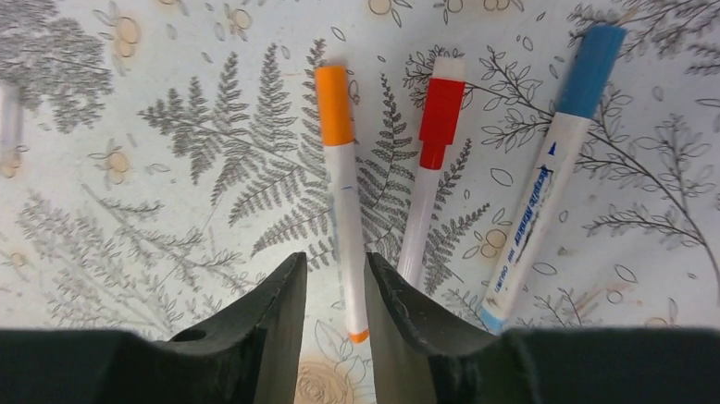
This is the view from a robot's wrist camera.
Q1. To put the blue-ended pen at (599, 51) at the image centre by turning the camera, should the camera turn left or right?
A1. Right.

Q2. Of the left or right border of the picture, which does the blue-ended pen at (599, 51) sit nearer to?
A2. Right.

